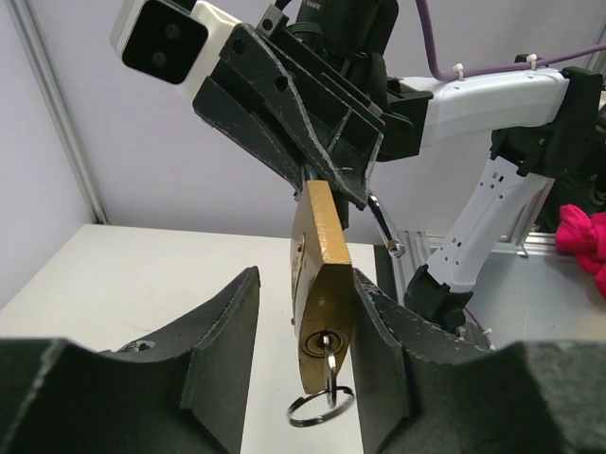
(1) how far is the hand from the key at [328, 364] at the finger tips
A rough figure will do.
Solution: Something like 4 cm.
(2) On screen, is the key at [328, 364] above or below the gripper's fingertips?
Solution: In the image, the key at [328, 364] is below the gripper's fingertips.
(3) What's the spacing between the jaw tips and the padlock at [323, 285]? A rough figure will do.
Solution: 4 cm, roughly.
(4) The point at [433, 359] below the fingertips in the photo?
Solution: Yes.
